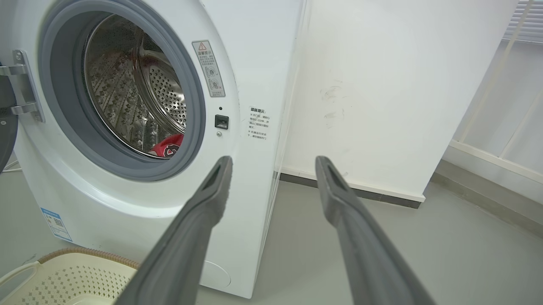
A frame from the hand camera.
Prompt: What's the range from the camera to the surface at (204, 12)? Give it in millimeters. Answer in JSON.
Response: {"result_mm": 272}

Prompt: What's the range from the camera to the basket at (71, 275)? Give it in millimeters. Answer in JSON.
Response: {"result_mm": 457}

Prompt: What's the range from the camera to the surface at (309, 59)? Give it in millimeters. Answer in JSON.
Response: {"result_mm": 807}

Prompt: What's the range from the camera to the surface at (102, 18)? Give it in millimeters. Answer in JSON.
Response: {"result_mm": 377}

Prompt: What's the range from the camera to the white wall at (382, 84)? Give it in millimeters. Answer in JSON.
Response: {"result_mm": 791}

